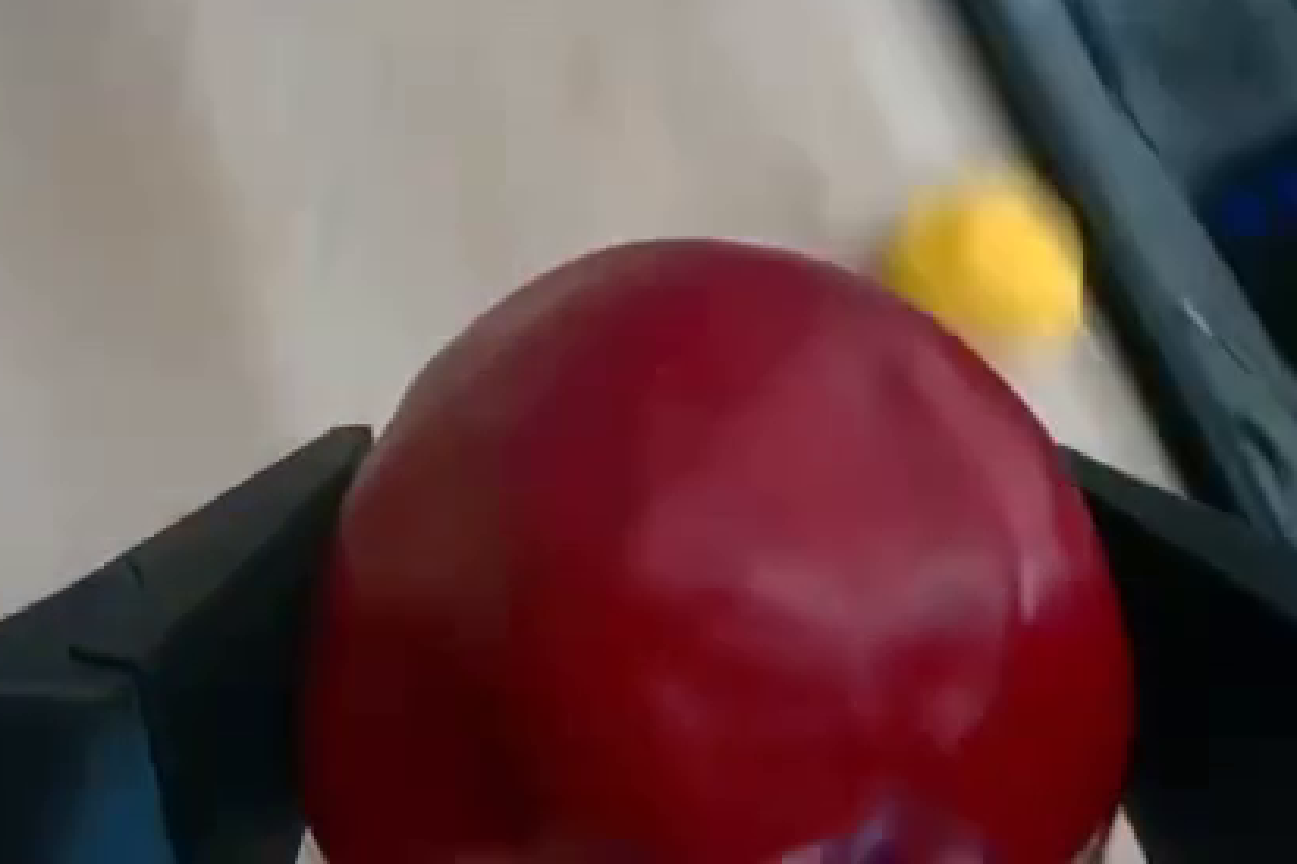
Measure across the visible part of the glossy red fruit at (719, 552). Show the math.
Actual size ≈ 5.7 cm
Edge pixels: (334, 552), (1097, 552)
Apparent size = 1097 - 334 = 763 px
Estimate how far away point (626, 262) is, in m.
0.08
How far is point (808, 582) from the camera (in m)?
0.07
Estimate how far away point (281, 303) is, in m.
0.23
